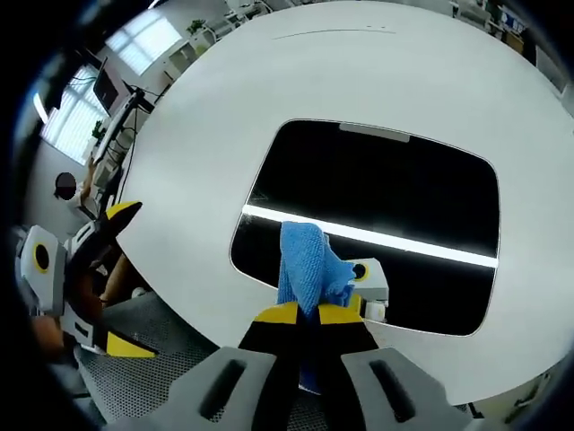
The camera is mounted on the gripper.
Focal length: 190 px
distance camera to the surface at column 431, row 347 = 94 mm
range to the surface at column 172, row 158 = 257 mm
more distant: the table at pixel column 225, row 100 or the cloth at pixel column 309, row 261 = the table
